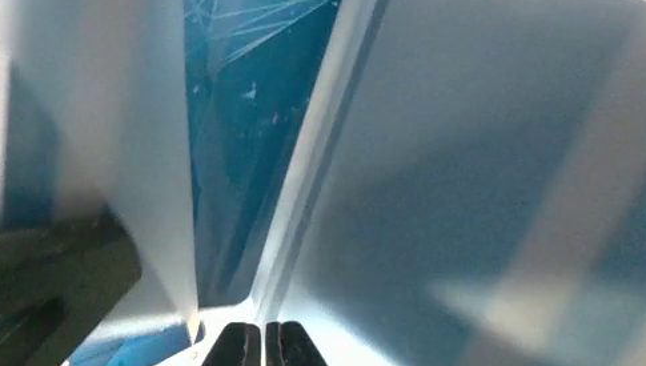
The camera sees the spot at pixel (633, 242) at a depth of nine centimetres.
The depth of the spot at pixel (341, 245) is twelve centimetres.
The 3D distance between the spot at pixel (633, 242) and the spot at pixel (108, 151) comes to eight centimetres.
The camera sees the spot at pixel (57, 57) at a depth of eight centimetres.
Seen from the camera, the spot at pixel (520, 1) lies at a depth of nine centimetres.
